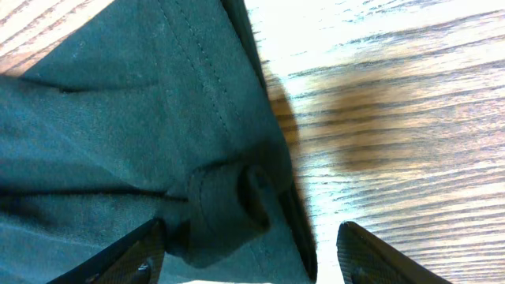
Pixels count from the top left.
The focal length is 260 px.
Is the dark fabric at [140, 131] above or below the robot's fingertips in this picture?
above
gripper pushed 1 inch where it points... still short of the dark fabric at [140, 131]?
yes
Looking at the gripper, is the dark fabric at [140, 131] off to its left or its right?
left
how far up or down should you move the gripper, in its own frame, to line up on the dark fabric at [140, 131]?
22 mm up
